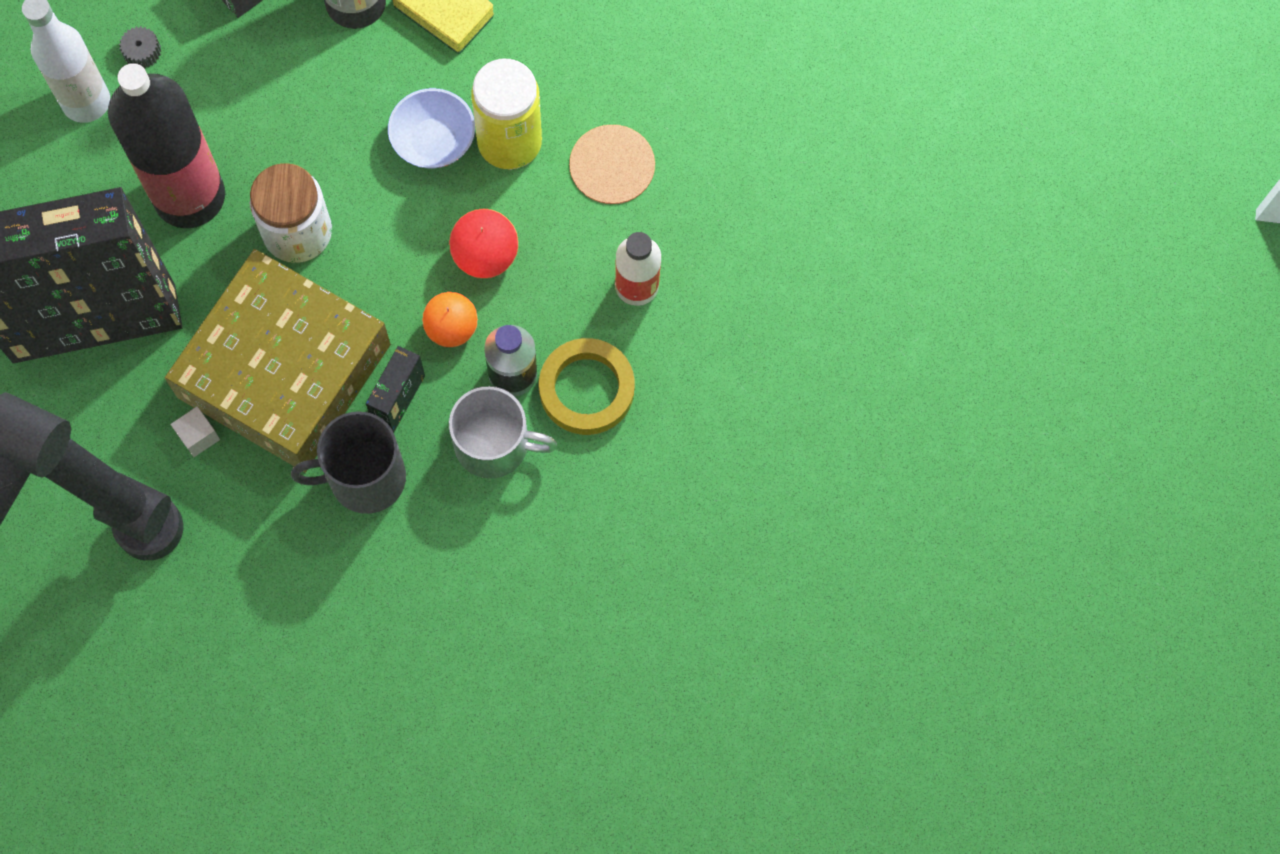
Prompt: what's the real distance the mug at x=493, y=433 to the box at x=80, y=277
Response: 0.50 metres.

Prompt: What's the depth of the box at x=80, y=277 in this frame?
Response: 2.19 metres.

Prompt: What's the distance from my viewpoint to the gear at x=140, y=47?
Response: 2.47 metres.

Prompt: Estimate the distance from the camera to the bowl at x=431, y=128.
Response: 2.47 metres.

